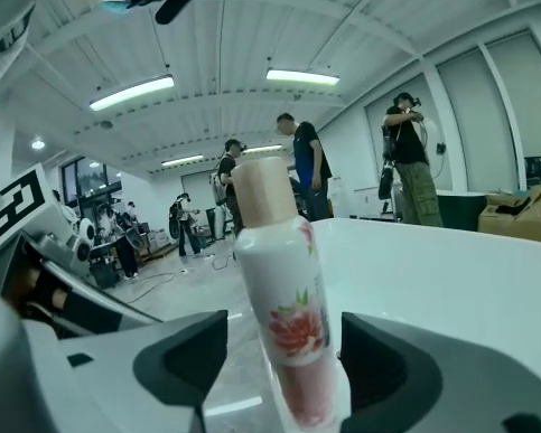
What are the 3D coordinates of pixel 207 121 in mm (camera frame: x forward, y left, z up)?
(3671, 1489, 2264)

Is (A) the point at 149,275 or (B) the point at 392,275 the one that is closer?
(B) the point at 392,275

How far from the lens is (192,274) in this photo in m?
2.461

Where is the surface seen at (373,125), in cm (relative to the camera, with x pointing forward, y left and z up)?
(327.0, -230.9, 212.1)

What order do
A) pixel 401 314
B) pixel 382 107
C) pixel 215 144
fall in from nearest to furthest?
pixel 401 314
pixel 382 107
pixel 215 144

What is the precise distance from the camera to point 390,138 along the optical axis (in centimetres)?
141.1

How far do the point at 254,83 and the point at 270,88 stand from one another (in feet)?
1.296

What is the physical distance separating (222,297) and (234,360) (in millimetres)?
893

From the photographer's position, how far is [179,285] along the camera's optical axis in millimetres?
2094

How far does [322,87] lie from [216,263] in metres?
4.122

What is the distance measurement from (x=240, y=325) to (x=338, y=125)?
4.986 m

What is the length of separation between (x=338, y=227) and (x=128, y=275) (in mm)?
4112

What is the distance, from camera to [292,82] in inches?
111.30

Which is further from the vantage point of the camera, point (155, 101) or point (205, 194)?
point (205, 194)

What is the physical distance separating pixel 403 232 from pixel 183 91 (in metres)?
3.577

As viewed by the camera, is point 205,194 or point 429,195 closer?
point 429,195

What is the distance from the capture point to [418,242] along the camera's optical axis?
59.6cm

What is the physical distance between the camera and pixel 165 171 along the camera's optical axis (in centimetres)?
537.5

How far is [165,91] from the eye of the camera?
227.7cm

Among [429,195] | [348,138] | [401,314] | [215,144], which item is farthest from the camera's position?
[215,144]

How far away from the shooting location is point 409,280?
0.611 meters

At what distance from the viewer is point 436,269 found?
0.493m

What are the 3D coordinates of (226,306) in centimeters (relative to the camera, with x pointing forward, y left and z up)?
(142.8, 41.5, -82.6)
